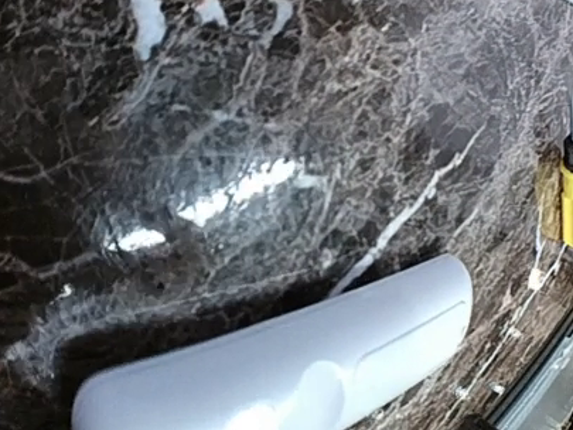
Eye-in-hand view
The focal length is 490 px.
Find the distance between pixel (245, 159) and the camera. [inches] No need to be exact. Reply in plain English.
The estimated depth of pixel (245, 159) from the camera is 4 in.
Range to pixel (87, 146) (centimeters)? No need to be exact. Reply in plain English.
The range from the camera to pixel (87, 146) is 8 cm.
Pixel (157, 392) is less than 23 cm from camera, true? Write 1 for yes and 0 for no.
1
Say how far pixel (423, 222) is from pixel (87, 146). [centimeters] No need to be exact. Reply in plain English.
A straight line from pixel (423, 222) to pixel (87, 146) would be 12 cm long.
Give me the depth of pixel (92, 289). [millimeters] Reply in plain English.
The estimated depth of pixel (92, 289) from the camera is 91 mm.
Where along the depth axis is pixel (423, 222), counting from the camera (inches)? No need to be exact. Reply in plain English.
The z-distance from the camera to pixel (423, 222) is 6 in.
